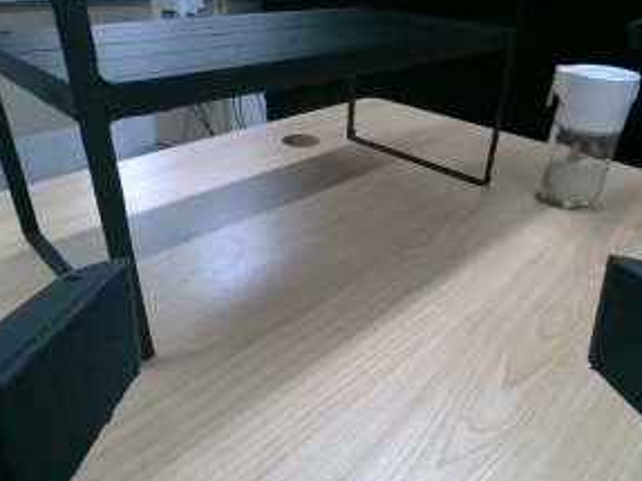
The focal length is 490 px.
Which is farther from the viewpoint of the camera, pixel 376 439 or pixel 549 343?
pixel 549 343

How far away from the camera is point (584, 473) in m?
0.265

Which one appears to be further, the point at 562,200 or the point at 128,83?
the point at 562,200

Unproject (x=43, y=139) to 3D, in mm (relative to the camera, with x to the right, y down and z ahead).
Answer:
(-911, -331, 1575)

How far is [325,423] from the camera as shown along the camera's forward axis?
28.3cm

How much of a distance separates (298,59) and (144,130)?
67.91 inches

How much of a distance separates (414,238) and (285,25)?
24.2cm

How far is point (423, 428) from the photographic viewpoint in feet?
0.939

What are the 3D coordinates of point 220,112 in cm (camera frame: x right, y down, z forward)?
(-42.4, -53.7, 204.7)

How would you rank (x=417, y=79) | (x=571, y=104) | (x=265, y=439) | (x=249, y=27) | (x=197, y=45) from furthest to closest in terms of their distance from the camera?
(x=417, y=79)
(x=571, y=104)
(x=249, y=27)
(x=197, y=45)
(x=265, y=439)

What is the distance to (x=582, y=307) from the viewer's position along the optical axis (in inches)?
16.04

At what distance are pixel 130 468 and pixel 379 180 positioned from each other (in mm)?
466

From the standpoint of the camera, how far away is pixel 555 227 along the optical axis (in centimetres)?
54.1

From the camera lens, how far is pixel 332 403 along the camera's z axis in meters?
0.298

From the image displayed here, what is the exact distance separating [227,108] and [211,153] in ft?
4.846

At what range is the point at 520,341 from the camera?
363mm

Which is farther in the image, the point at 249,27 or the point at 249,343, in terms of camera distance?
the point at 249,27

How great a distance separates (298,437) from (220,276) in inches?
6.94

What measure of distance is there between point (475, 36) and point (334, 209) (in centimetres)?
22.2

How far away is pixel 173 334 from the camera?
0.343 metres

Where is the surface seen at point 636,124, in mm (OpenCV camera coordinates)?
(597, -220, 928)

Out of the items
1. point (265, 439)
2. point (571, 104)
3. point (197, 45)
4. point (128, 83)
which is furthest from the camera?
point (571, 104)

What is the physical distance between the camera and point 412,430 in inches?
11.16
